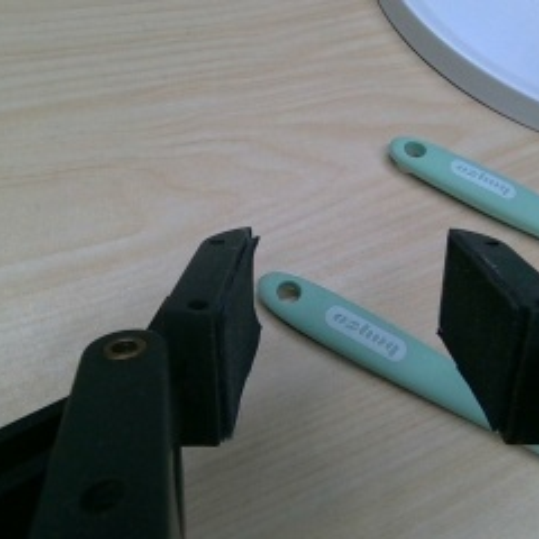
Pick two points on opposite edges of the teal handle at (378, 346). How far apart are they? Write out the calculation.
Physical size ≈ 1.5 cm
Endpoints: (366, 368), (391, 323)
Size in the image = √((391 - 366)² + (368 - 323)²) = 51 px
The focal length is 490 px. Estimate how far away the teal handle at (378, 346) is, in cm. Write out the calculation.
Depth = focal length × physical size / size in the image = 490 × 1.5 / 51 = 14.4 cm
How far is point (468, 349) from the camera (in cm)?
9.5
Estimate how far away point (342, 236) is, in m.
0.16
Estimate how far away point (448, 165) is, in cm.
17.2
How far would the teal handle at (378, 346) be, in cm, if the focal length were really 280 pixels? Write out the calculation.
Depth = focal length × physical size / size in the image = 280 × 1.5 / 51 = 8.2 cm
